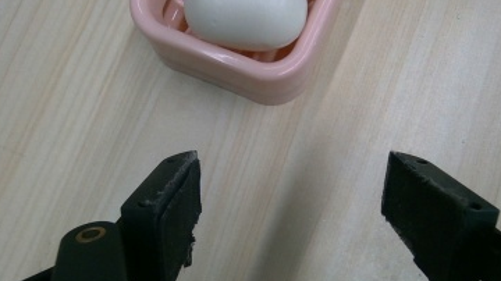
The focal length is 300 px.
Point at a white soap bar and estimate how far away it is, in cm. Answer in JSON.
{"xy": [244, 17], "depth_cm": 11.8}
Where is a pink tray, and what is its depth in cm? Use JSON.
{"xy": [265, 75], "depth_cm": 12.5}
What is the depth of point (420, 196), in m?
0.083
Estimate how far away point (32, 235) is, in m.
0.152
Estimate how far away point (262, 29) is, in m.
0.119
